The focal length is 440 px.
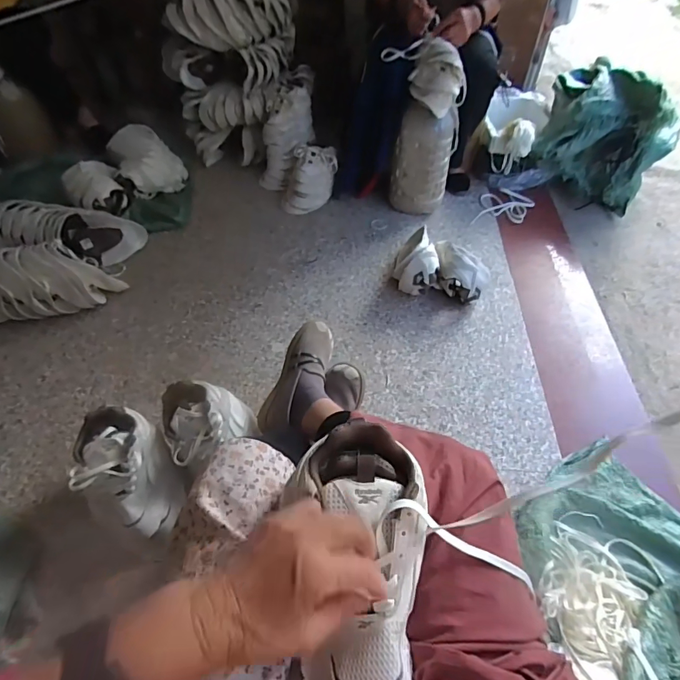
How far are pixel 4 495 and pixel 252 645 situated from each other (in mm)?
838

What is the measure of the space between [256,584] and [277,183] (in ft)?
4.933

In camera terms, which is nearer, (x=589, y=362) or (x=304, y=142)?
(x=589, y=362)

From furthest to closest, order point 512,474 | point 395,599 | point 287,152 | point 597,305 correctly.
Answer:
1. point 287,152
2. point 597,305
3. point 512,474
4. point 395,599

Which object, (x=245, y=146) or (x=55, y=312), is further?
(x=245, y=146)

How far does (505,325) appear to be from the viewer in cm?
116.3

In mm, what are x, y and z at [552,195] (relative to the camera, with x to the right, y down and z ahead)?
(788, -535, 1623)

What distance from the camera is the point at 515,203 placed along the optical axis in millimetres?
1527

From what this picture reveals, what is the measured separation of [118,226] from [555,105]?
1652mm

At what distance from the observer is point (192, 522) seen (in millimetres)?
410

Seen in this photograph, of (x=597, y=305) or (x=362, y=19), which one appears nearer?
(x=597, y=305)

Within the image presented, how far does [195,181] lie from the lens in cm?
163.1

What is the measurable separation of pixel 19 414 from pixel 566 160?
70.80 inches

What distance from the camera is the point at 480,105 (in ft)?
4.625

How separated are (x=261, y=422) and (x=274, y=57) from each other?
1.380 meters

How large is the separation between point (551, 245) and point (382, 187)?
0.584 metres

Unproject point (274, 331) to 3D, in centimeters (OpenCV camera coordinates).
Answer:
(-16.9, -2.2, 113.2)

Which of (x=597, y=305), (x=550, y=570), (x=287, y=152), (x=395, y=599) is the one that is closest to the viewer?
(x=395, y=599)

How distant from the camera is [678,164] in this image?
2037mm

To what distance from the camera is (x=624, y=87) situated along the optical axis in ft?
4.946

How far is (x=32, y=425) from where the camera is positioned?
0.944 metres

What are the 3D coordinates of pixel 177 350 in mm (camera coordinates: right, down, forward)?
(-398, 25, 1082)

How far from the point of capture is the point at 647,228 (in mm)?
1620
